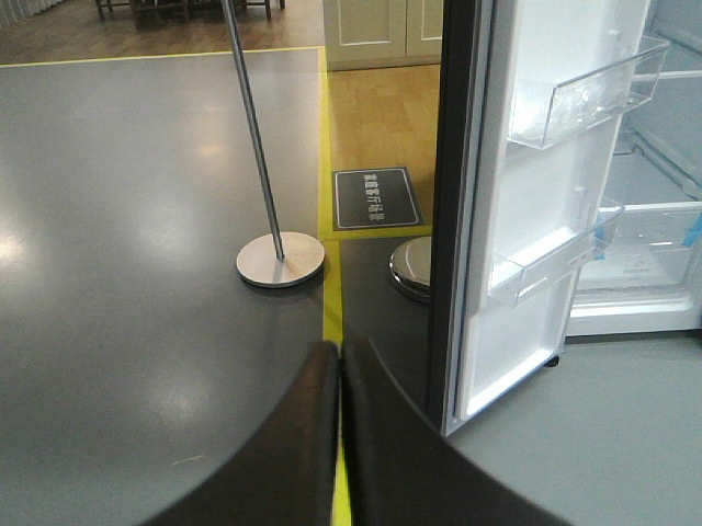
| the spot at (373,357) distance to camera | 107 mm. |
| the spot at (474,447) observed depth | 1104 mm. |
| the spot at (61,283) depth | 1700 mm. |
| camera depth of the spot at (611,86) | 736 mm. |
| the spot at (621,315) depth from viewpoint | 1288 mm. |
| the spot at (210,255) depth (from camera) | 1762 mm. |
